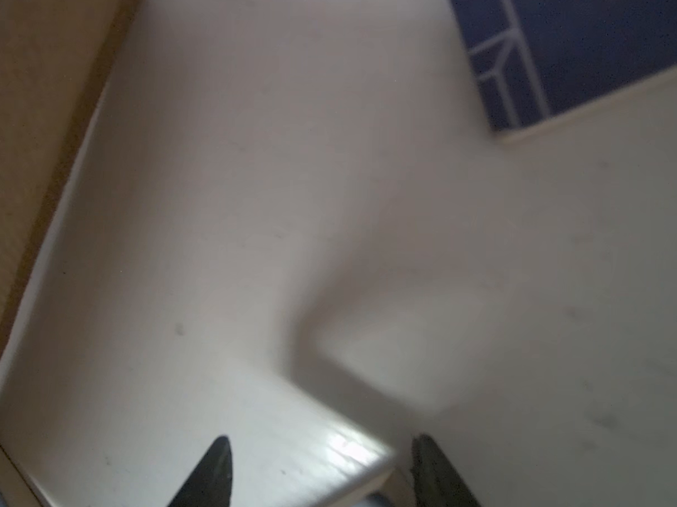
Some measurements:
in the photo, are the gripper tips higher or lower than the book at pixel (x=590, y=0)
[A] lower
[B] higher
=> [A]
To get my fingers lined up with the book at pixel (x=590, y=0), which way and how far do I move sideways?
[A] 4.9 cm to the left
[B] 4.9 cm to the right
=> [B]
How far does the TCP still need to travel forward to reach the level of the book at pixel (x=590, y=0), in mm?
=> 18 mm
